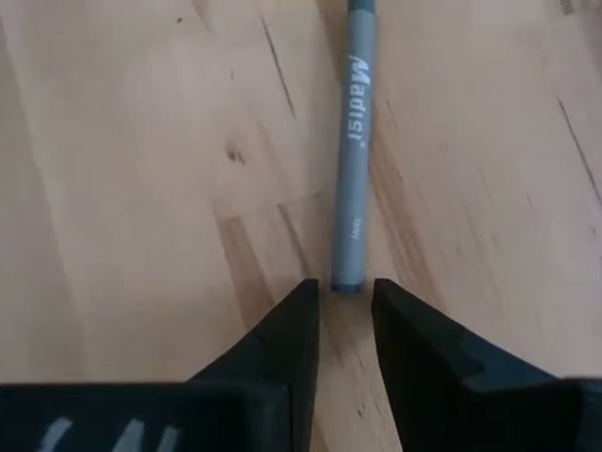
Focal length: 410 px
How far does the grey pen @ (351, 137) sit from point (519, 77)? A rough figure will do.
About 5cm

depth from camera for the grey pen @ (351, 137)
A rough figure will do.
About 11cm

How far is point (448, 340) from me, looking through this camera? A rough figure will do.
About 7cm

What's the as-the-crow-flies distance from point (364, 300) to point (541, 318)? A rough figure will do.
About 5cm

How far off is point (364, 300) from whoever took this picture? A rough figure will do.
About 11cm

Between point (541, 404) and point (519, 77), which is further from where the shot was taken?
Point (519, 77)

